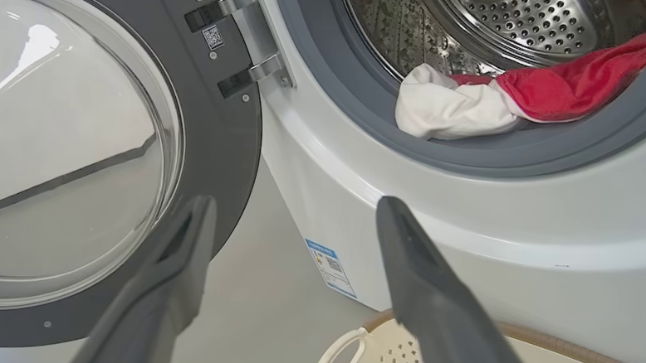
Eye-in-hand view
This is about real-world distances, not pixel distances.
**Calculate the distance from pixel (201, 110) to pixel (4, 151).**
17.9 centimeters.

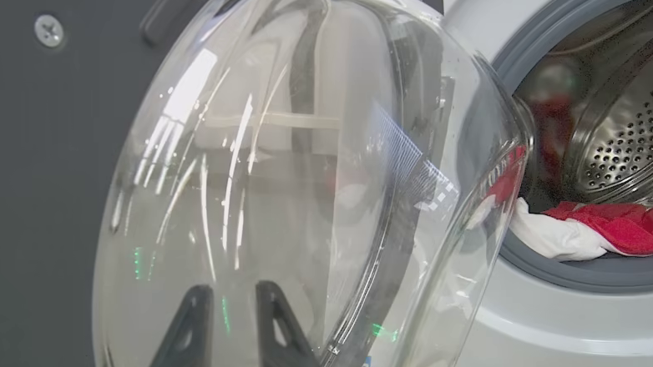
**Calculate the distance from pixel (539, 358) to pixel (636, 108).**
42.1 centimeters.

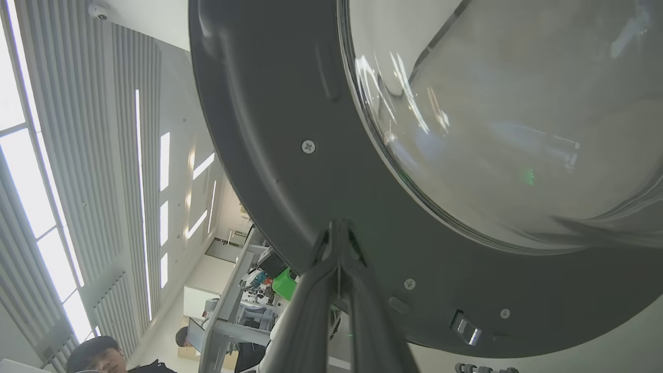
**Calculate the distance from pixel (386, 154) to pixel (445, 254).**
7.2 centimeters.

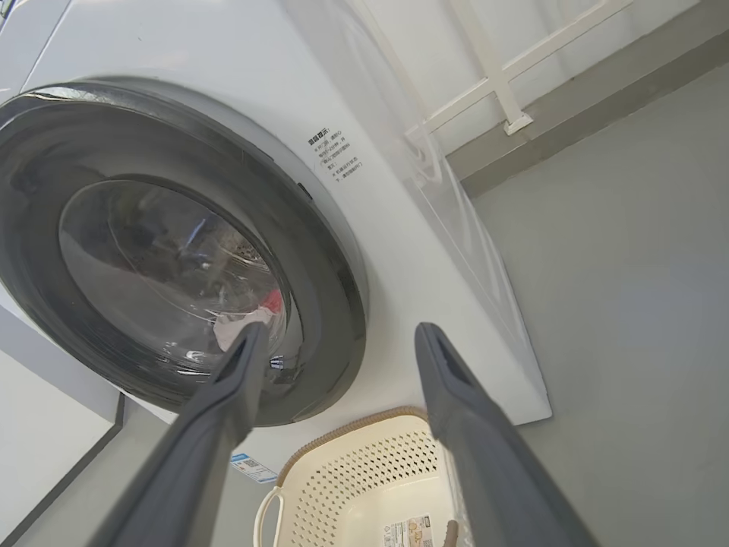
**Calculate the distance from pixel (83, 405) to pixel (130, 154).**
153.3 centimeters.

